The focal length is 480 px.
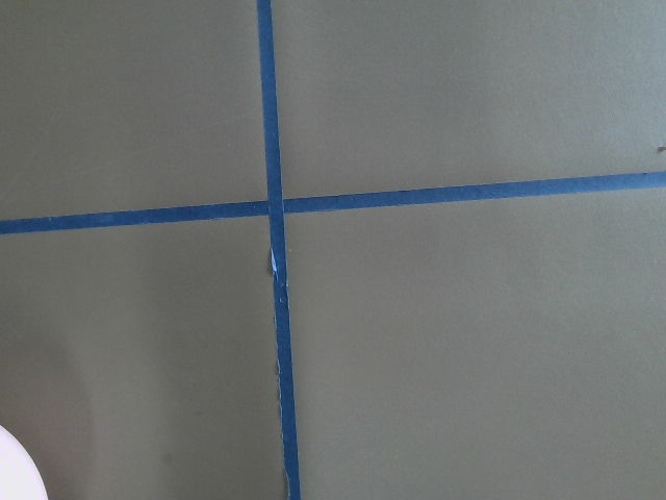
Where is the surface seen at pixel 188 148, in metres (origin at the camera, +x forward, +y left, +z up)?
(0.337, 0.102, 0.070)

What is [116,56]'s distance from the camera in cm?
34.0

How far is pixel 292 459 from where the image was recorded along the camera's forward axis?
33.0 cm

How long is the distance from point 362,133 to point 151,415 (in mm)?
244

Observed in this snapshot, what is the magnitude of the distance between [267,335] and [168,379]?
7.6 centimetres

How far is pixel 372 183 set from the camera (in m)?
0.330

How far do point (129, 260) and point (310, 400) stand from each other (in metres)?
0.159

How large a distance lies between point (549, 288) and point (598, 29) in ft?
0.583

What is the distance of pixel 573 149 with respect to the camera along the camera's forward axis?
32.3 cm

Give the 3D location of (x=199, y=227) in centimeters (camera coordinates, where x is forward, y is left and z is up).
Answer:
(33.5, 9.4, 1.5)

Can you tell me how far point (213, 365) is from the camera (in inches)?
13.12

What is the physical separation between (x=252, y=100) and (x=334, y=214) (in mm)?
98

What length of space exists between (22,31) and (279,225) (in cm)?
23.3

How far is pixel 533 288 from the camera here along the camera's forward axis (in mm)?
324

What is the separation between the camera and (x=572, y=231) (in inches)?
12.71

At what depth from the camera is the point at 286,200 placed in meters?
0.333

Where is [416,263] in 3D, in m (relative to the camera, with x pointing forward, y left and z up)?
(0.328, -0.056, -0.010)

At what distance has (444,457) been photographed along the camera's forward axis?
32.5cm
